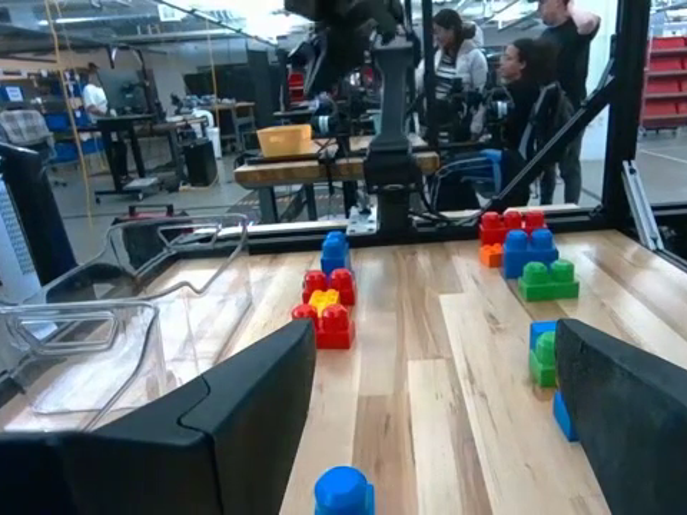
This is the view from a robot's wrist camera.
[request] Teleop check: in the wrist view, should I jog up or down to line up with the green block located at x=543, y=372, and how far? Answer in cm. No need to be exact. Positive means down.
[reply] 16
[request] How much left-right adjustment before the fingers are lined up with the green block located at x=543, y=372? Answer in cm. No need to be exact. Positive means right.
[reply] 11
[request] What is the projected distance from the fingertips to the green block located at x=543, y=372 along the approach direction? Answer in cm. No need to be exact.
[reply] 23
